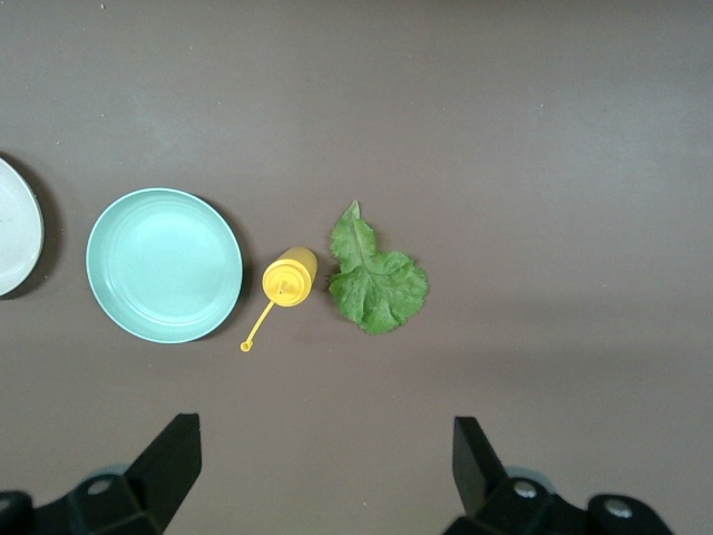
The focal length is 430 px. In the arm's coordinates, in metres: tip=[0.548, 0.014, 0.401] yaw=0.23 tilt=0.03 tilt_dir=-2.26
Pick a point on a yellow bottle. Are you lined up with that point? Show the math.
Yellow bottle: at (287, 279)
Where the gripper would land: (354, 275)
Gap right in the image ≈ -0.060 m
Gap up in the image ≈ 0.018 m
Image right, in the arm's axes = (cos(yaw), sin(yaw)) = (cos(0.23), sin(0.23)) = (0.974, 0.228)
Image up, in the arm's axes = (-sin(yaw), cos(yaw)) = (-0.228, 0.974)
Move = gap right × image right + gap up × image up = -0.060 × (0.974, 0.228) + 0.018 × (-0.228, 0.974) = (-0.063, 0.004) m
New position = tip + move = (0.548, 0.014) + (-0.063, 0.004) = (0.485, 0.018) m
Length of the move = √((-0.063)² + 0.004²) = 0.063 m
Lined up (within 0.02 m)? 0.063 ≥ 0.02, so no
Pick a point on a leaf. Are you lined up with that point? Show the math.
Leaf: at (380, 289)
Where the gripper would land: (354, 275)
Gap right in the image ≈ 0.033 m
Gap up in the image ≈ -0.018 m
Image right, in the arm's axes = (cos(yaw), sin(yaw)) = (cos(0.23), sin(0.23)) = (0.974, 0.228)
Image up, in the arm's axes = (-sin(yaw), cos(yaw)) = (-0.228, 0.974)
Move = gap right × image right + gap up × image up = 0.033 × (0.974, 0.228) + (-0.018) × (-0.228, 0.974) = (0.036, -0.010) m
New position = tip + move = (0.548, 0.014) + (0.036, -0.010) = (0.584, 0.004) m
Length of the move = √(0.036² + (-0.010)²) = 0.037 m
Lined up (within 0.02 m)? 0.037 ≥ 0.02, so no
